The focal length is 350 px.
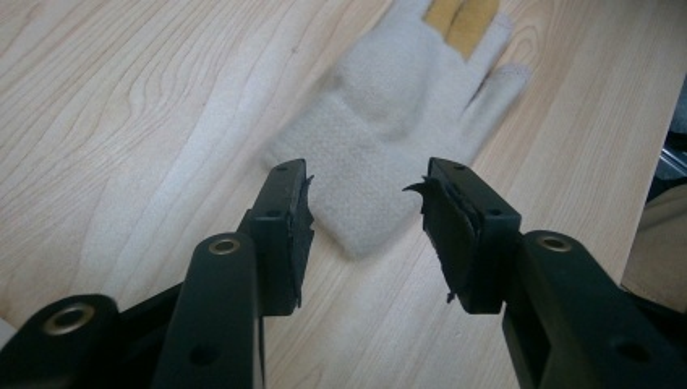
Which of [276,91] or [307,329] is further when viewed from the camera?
[276,91]

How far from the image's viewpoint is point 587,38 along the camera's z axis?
0.258 metres

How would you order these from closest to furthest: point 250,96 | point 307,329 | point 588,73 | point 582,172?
point 307,329
point 250,96
point 582,172
point 588,73

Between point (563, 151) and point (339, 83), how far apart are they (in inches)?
5.99

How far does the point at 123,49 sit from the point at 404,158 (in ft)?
0.537

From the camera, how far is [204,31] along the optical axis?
0.665 ft

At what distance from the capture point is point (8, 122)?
0.554 feet

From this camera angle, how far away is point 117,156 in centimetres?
17.3

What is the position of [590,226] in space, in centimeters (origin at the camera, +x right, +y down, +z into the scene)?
(14.9, 1.9, 21.0)

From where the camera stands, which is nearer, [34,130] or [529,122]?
[34,130]

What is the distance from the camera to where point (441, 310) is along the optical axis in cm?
18.0

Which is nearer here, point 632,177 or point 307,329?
point 307,329

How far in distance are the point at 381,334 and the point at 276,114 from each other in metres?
0.128

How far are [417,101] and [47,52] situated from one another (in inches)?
7.73

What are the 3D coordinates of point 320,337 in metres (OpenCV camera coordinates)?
(-0.011, 0.067, 0.166)

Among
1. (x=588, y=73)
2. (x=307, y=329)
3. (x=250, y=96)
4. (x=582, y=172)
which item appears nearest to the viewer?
(x=307, y=329)

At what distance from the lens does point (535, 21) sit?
0.831 feet

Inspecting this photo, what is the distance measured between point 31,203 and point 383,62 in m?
0.179

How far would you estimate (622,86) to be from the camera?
0.817 feet

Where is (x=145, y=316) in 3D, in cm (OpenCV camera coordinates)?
(-3.8, 2.4, 6.7)

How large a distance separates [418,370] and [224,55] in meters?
0.197

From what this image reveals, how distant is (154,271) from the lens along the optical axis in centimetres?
16.1

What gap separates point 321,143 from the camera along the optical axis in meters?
0.171
